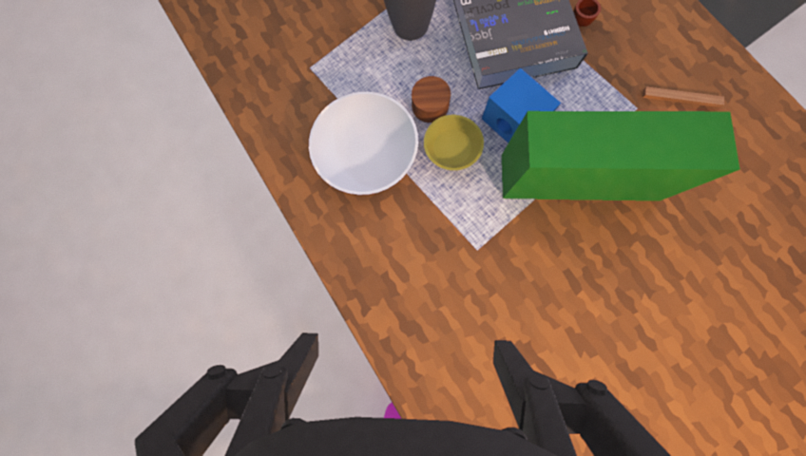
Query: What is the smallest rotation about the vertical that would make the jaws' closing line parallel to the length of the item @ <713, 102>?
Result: 8 deg
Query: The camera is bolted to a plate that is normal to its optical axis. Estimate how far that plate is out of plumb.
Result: 79 deg
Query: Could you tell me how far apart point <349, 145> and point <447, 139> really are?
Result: 6 inches
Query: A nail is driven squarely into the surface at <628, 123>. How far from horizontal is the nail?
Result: 90 deg
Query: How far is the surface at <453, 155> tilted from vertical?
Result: 90 deg
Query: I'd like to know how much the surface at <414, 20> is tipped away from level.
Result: 81 deg
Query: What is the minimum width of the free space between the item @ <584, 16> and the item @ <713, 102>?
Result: 5 inches
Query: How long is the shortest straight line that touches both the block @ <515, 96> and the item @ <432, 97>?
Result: 2 inches
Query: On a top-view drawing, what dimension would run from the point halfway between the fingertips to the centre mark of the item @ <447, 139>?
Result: 9 inches
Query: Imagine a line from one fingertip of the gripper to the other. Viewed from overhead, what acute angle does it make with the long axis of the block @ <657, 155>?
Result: 0 deg
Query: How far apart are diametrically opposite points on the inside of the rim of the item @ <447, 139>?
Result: 3 inches
